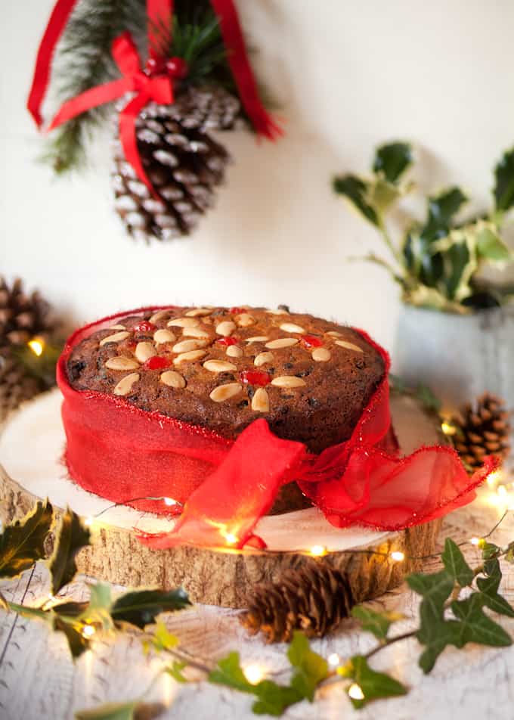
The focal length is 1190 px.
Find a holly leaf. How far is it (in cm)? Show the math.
Location: (66, 550)
Edge pixels: (55, 594), (75, 513)
Size in the image = sqrt((75 - 55)**2 + (594 - 513)**2) = 83 px
True size ~ 4.6 cm
Depth = focal length * true size / size in the image = 1190 * 4.6 / 83 = 66.0 cm
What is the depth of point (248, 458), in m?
0.665
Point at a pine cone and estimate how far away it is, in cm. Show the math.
Location: (174, 164)
Edge pixels: (137, 238), (212, 88)
Size in the image = sqrt((212 - 137)**2 + (238 - 88)**2) = 168 px
True size ~ 11.6 cm
Depth = focal length * true size / size in the image = 1190 * 11.6 / 168 = 82.2 cm
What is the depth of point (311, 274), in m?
0.942
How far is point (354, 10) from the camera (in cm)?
85.5
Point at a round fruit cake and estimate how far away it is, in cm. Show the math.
Location: (235, 370)
Edge pixels: (69, 355), (376, 384)
Size in the image = sqrt((376 - 69)**2 + (384 - 355)**2) = 308 px
True size ~ 18.6 cm
Depth = focal length * true size / size in the image = 1190 * 18.6 / 308 = 71.9 cm
